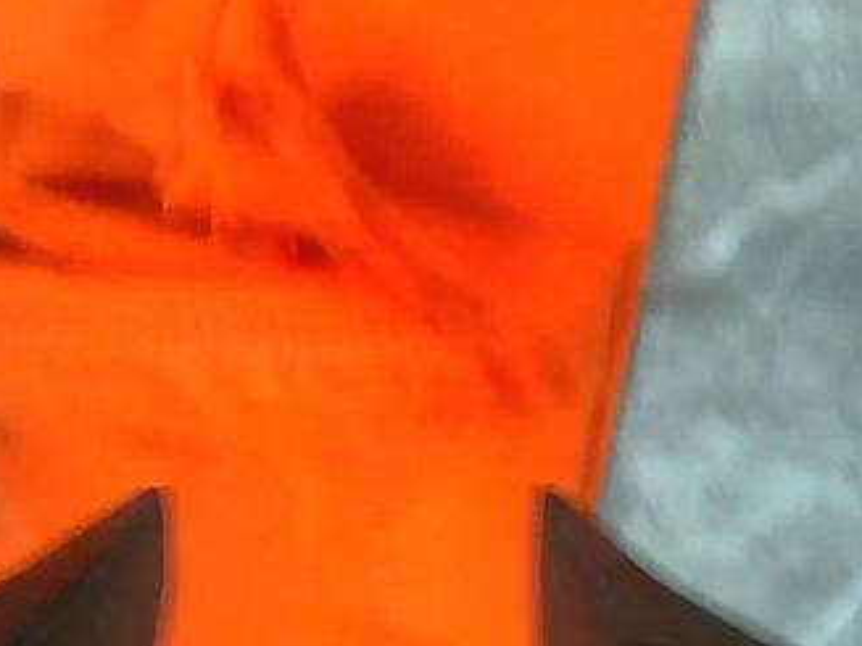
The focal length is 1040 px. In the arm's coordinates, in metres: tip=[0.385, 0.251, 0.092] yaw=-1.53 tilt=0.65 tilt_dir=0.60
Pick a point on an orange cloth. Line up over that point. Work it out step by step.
Orange cloth: pixel (233, 90)
Going straight down, the gripper lands at: (464, 400)
Offset right in the picture ≈ -0.047 m
Offset up in the picture ≈ 0.056 m
Picture right, in the arm's axes = (cos(yaw), sin(yaw)) = (cos(-1.53), sin(-1.53)) = (0.041, -0.999)
Picture up, in the arm's axes = (-sin(yaw), cos(yaw)) = (0.999, 0.041)
Move = offset right * picture right + offset up * picture up = -0.047 * (0.041, -0.999) + 0.056 * (0.999, 0.041) = (0.054, 0.049) m
Target = tip + move = (0.385, 0.251) + (0.054, 0.049) = (0.439, 0.300) m
Length of the move = sqrt(0.054^2 + 0.049^2) = 0.073 m
Lined up before moving (within 0.02 m)? 0.073 >= 0.02, so no
